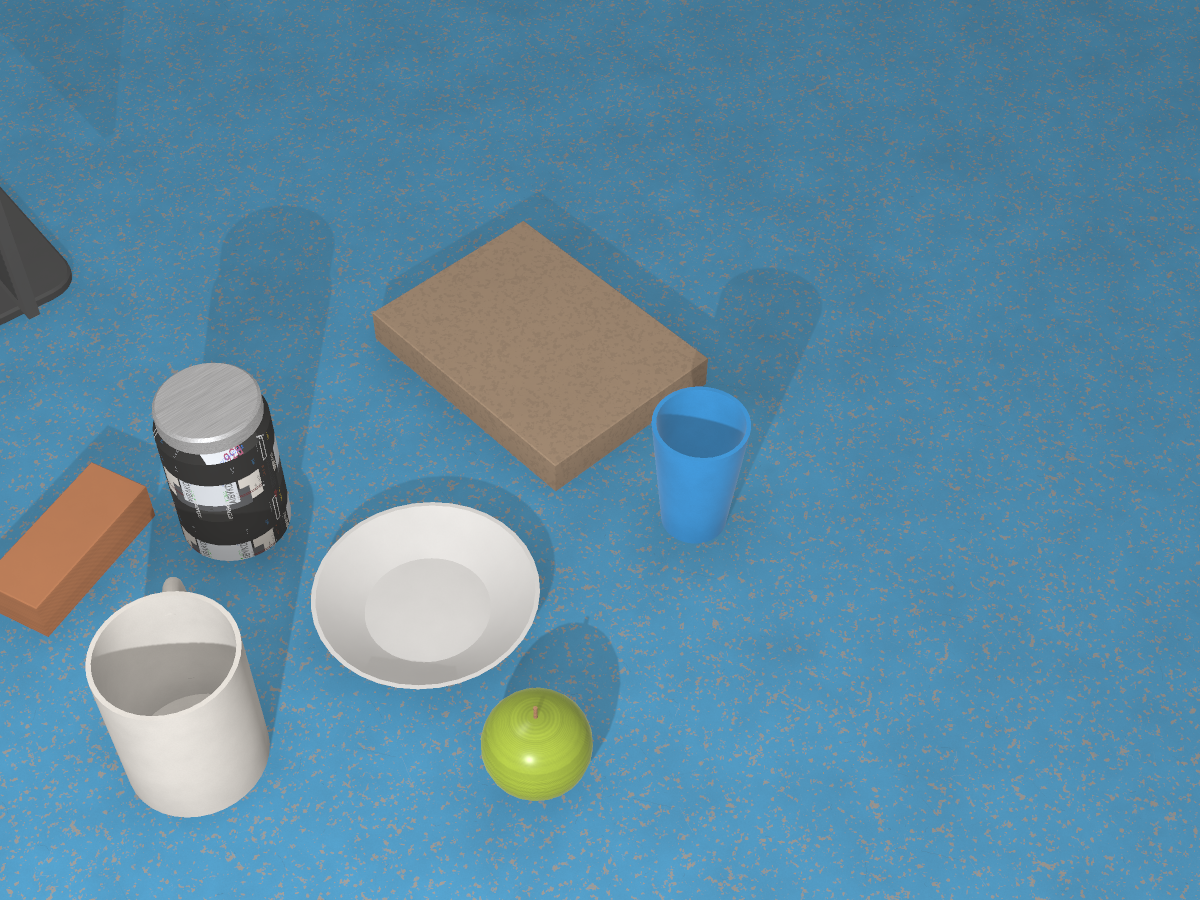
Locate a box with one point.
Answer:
(71, 547)

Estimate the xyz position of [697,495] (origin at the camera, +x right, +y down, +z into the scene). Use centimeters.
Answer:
(6.4, 3.0, 109.6)

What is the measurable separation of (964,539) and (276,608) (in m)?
0.471

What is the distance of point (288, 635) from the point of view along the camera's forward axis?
3.589ft

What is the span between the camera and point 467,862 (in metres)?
0.990

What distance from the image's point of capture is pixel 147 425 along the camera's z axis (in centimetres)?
121.1

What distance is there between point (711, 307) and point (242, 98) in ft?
1.559

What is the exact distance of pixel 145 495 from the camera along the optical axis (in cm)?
113.6

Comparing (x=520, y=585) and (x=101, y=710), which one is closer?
(x=101, y=710)

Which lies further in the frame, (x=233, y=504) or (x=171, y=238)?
(x=171, y=238)

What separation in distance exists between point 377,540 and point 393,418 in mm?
125

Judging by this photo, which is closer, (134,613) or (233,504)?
(134,613)

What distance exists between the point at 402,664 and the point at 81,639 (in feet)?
0.703

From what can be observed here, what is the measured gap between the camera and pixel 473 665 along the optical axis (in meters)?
1.060

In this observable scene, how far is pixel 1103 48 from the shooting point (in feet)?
4.965

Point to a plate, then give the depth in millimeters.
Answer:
(425, 595), 1111 millimeters

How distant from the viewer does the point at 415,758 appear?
103.5cm

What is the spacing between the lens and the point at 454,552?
1.130 meters

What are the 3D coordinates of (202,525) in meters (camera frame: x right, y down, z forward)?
(-0.263, 0.050, 1.099)
